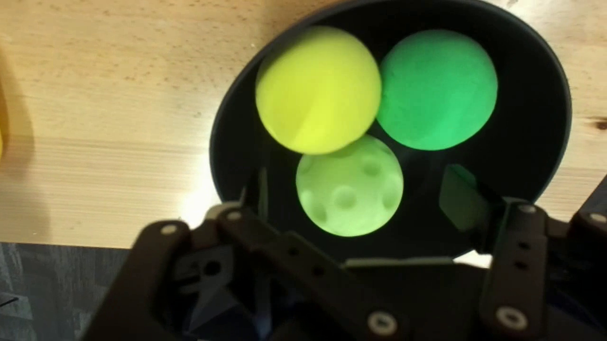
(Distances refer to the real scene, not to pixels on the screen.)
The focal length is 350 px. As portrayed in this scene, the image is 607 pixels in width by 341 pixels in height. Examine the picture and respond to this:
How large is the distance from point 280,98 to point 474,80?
99 mm

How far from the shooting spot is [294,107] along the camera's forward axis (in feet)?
0.587

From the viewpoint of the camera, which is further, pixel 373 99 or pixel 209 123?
pixel 209 123

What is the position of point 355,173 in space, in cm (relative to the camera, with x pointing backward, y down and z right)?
(-20.3, 0.0, 3.0)

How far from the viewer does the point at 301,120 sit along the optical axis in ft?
0.597

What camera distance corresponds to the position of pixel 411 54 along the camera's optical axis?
179 mm

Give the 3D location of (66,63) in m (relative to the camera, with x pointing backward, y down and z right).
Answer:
(-0.221, -0.069, -0.151)

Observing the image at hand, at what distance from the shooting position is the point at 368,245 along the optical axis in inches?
10.30

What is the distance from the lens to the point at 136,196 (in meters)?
0.284

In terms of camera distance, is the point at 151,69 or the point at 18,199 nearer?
the point at 151,69

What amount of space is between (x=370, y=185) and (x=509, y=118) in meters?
0.097

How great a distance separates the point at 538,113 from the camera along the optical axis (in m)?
0.199

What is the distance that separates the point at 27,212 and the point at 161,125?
166mm

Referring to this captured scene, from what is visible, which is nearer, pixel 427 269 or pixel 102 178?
pixel 427 269

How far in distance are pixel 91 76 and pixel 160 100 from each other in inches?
1.74

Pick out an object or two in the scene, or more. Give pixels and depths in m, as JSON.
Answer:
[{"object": "pale green dimpled ball", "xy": [349, 189], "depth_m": 0.202}, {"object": "yellow ball", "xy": [318, 89], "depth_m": 0.174}]

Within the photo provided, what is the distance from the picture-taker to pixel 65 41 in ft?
0.696

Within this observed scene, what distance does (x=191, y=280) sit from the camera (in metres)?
0.102
